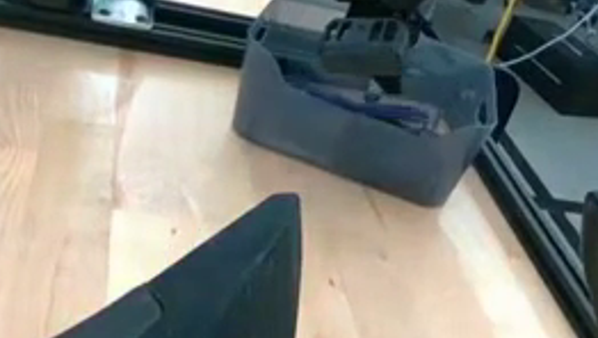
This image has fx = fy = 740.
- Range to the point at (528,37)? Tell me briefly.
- Roughly 3104 mm from the viewpoint.
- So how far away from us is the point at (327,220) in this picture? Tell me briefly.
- It's 504 mm away.
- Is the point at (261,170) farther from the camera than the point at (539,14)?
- no
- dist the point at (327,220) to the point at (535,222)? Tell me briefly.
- 163 mm or so.
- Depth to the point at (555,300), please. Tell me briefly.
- I'd say 500 mm.
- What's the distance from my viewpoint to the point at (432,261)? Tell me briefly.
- The depth is 498 mm.
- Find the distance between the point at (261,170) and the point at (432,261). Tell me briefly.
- About 135 mm apart.
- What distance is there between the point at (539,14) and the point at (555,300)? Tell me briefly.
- That's roughly 3444 mm.
